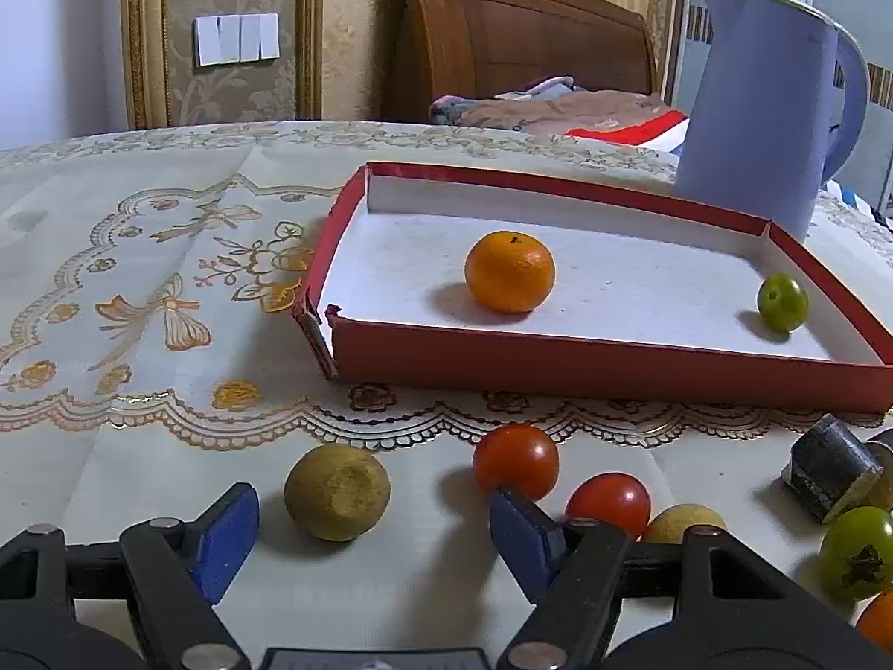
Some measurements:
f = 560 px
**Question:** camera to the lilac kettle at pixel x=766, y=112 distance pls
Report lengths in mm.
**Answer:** approx. 352mm

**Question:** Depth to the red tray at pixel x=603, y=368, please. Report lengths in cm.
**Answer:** approx. 20.0cm

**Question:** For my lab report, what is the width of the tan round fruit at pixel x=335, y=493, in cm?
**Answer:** approx. 2.9cm

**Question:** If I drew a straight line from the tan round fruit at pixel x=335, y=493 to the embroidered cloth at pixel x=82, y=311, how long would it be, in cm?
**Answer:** approx. 18.6cm

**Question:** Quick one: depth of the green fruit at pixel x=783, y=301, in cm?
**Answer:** approx. 25.4cm

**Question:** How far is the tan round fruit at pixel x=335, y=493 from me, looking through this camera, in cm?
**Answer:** approx. 14.8cm

